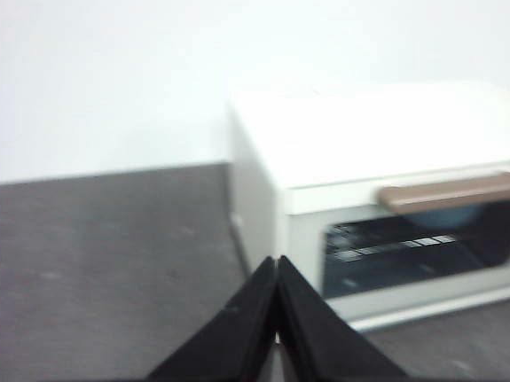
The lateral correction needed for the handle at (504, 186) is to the right.
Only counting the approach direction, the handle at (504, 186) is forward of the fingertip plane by 0.202 metres.
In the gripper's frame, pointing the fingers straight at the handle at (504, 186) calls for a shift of 0.185 metres to the right and 0.059 metres down.
